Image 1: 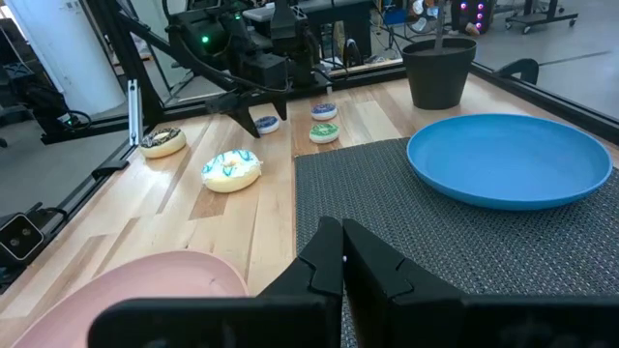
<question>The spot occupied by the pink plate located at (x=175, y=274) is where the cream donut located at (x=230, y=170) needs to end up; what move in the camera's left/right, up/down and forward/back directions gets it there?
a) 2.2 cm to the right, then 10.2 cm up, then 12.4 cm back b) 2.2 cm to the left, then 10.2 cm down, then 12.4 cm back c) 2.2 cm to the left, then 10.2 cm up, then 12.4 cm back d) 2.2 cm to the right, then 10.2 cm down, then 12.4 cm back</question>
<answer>b)</answer>
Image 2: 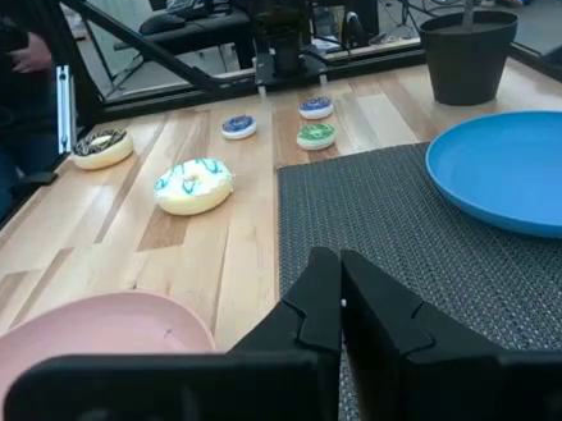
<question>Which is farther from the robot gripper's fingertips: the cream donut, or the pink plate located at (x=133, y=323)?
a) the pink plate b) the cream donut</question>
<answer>b)</answer>
